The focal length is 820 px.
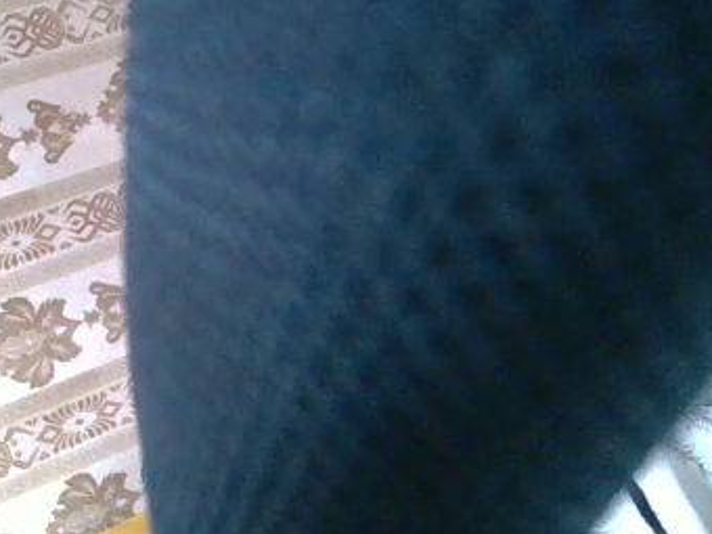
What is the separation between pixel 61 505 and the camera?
598 millimetres

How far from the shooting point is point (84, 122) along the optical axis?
583mm

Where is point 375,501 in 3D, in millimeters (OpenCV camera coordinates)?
(1, 16, 58)

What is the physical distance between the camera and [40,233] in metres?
0.574

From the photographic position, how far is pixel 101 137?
59.0 centimetres

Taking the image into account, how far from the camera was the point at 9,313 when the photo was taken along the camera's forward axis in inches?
22.36

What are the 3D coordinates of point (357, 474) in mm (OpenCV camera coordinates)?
(0, 14, 58)

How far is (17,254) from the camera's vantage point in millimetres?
568

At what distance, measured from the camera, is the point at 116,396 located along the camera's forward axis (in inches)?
24.05

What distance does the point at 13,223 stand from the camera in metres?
0.564

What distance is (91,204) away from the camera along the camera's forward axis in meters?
0.590
